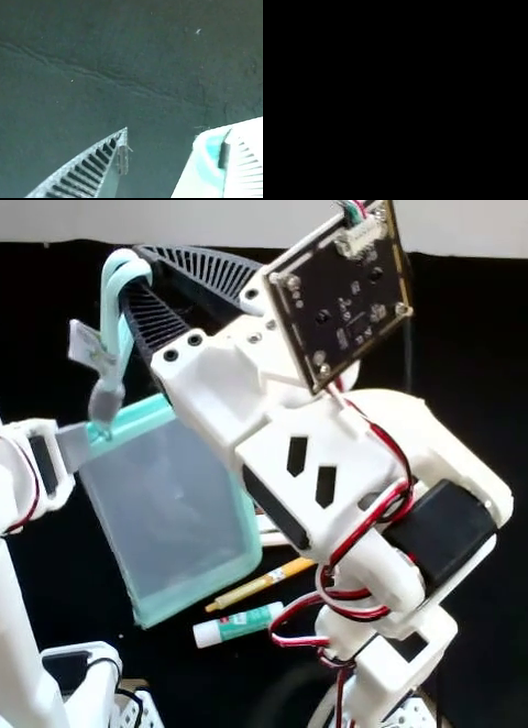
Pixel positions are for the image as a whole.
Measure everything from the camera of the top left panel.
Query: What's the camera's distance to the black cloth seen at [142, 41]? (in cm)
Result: around 30.3 centimeters
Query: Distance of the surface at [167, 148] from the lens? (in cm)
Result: around 29.9 centimeters
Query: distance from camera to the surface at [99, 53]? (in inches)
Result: around 11.9 inches
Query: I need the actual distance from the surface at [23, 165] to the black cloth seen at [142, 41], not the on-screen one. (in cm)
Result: around 17.7 centimeters
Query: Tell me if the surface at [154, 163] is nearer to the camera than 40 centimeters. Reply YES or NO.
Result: YES
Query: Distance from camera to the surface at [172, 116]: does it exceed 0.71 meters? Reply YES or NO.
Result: NO
